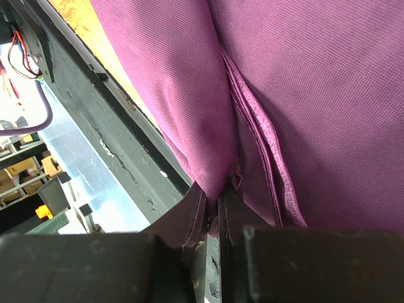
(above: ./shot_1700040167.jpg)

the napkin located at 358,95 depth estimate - 0.080 m
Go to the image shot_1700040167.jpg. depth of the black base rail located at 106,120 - 0.276 m
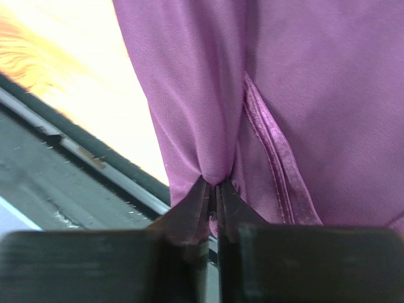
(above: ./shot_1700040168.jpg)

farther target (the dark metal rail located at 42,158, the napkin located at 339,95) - the dark metal rail
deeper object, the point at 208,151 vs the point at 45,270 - the point at 208,151
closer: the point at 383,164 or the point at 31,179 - the point at 383,164
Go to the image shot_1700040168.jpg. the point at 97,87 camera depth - 0.174 m
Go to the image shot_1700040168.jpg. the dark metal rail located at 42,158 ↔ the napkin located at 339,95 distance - 0.236 m
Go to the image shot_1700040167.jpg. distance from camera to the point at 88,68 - 0.268 m
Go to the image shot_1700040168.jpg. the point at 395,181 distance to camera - 0.114 m
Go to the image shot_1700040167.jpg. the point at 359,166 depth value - 0.090 m
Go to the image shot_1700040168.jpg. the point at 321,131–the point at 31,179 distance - 0.258 m
